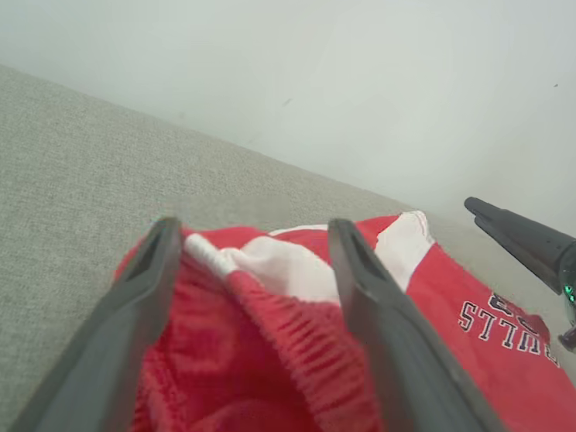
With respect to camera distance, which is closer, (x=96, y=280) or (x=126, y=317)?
(x=126, y=317)

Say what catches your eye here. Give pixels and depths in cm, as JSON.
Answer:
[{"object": "pale wall", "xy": [364, 40], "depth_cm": 49.4}]

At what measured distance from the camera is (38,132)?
0.202 m

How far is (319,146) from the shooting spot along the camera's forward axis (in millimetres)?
574

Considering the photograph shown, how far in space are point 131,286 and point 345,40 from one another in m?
0.483

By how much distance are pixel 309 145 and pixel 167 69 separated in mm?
227

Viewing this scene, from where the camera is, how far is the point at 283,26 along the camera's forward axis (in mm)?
454

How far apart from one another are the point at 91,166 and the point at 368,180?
0.498 m

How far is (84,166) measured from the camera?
201 millimetres

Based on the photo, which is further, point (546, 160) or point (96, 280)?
point (546, 160)

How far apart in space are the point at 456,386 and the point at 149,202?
18.1 centimetres

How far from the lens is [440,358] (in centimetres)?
6.9

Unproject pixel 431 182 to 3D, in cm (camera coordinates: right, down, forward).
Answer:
(24.4, -5.8, 68.1)

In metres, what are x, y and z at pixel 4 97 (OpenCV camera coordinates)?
(-0.173, -0.073, 0.211)

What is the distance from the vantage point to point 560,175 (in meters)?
0.757

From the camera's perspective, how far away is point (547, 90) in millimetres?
625

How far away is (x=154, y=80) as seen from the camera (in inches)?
17.65

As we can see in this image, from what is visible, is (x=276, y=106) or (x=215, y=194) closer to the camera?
(x=215, y=194)
